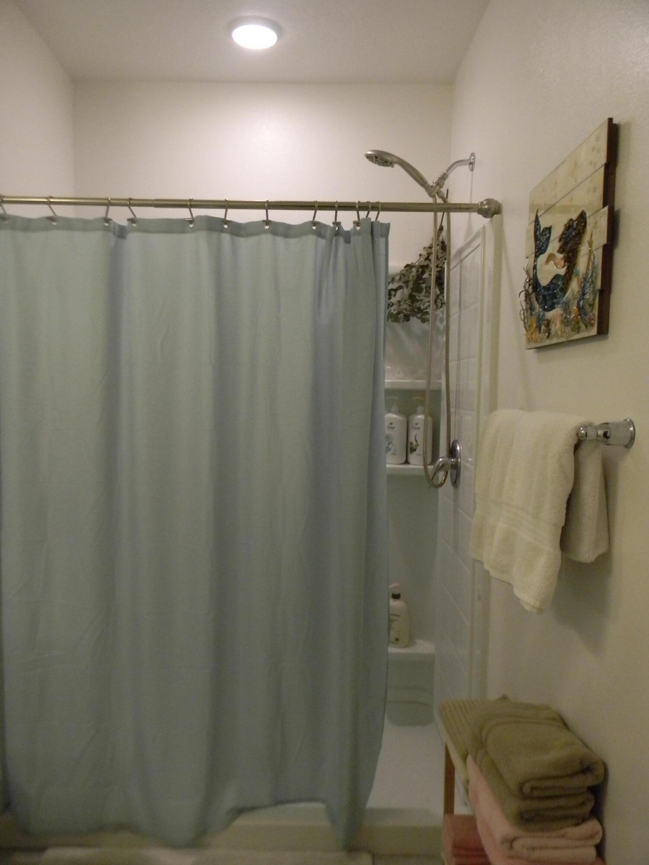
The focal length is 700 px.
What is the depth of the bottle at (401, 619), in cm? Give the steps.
Edges: (399, 584), (398, 648)
True size ~ 26.1 cm
Size in pixels = sqrt((399 - 398)**2 + (648 - 584)**2) = 64 px
Distance from the camera = focal length * true size / size in pixels = 700 * 26.1 / 64 = 285.5 cm
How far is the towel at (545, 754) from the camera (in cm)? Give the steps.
Edges: (488, 702), (580, 792)
True size ~ 24.1 cm
Size in pixels = sqrt((580 - 488)**2 + (792 - 702)**2) = 129 px
Distance from the camera = focal length * true size / size in pixels = 700 * 24.1 / 129 = 130.8 cm
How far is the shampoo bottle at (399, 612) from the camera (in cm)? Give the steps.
Edges: (399, 584), (398, 648)
True size ~ 26.3 cm
Size in pixels = sqrt((399 - 398)**2 + (648 - 584)**2) = 64 px
Distance from the camera = focal length * true size / size in pixels = 700 * 26.3 / 64 = 287.7 cm
